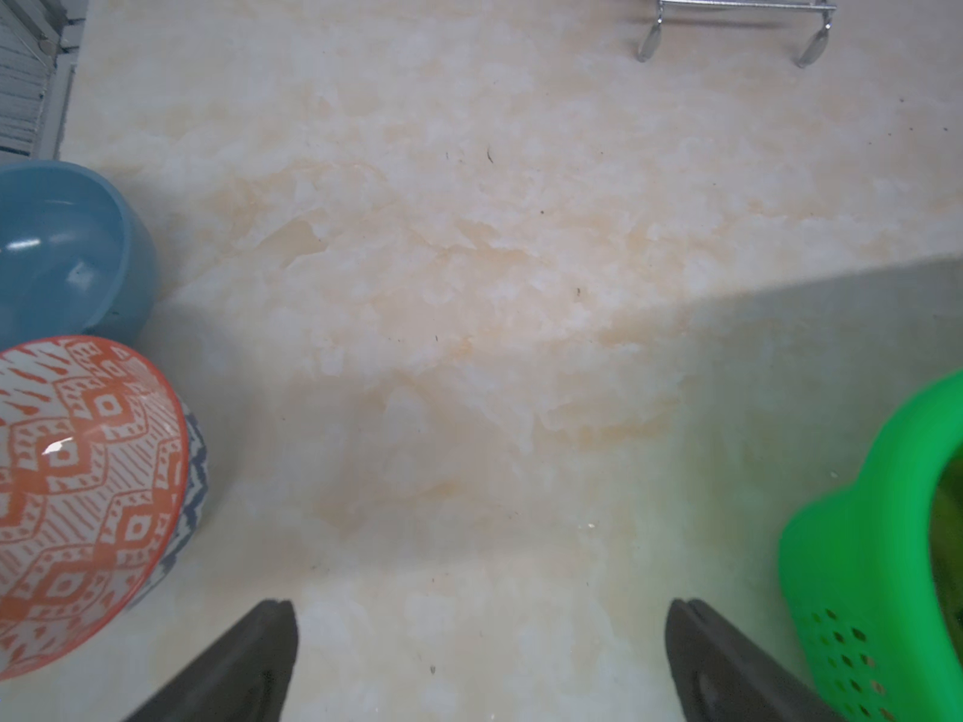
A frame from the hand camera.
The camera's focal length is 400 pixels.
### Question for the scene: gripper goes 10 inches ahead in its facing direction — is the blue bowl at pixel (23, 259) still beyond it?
no

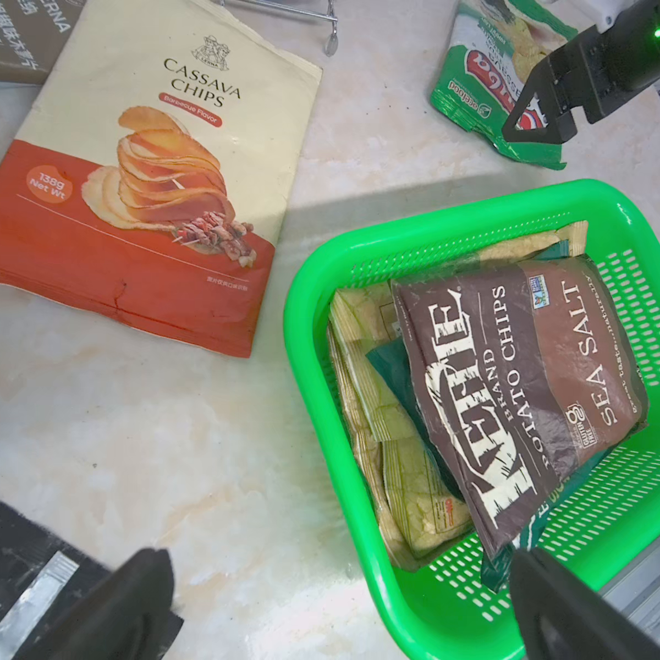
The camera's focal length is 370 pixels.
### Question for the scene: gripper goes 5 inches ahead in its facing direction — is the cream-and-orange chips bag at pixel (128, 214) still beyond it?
yes

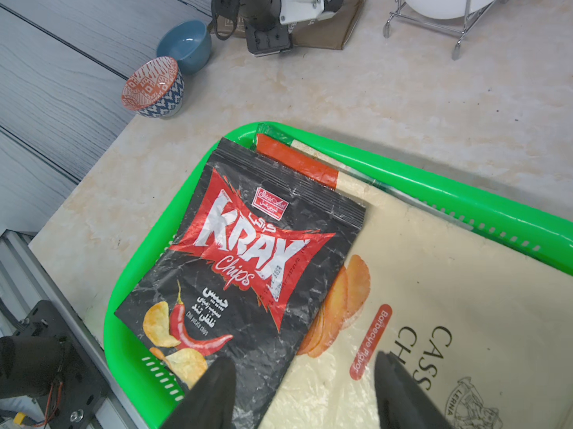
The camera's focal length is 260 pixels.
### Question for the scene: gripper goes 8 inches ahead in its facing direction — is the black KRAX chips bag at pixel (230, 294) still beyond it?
no

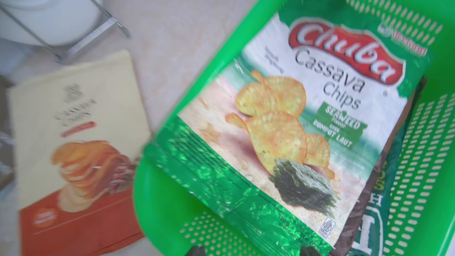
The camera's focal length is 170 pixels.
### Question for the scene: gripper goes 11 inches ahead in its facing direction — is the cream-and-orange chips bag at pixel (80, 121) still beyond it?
no

